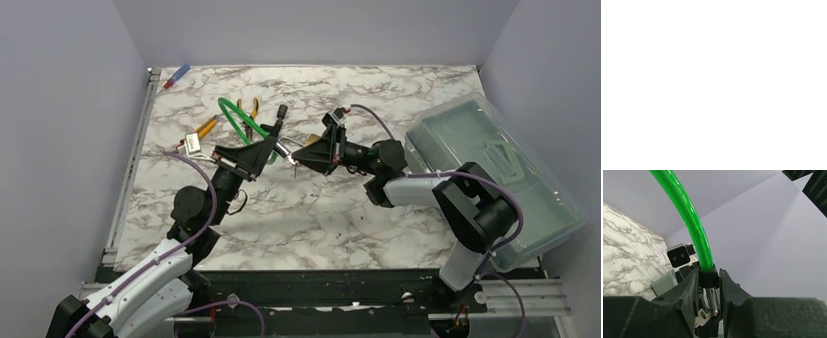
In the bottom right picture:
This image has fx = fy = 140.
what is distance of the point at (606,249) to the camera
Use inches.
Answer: 17.5 inches
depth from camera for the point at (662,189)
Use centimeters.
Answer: 63.1 centimeters
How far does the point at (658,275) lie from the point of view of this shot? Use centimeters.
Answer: 66.1 centimeters
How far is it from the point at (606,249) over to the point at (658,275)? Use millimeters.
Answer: 260 millimeters
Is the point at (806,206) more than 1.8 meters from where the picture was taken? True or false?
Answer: False
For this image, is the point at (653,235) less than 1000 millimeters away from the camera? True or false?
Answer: True
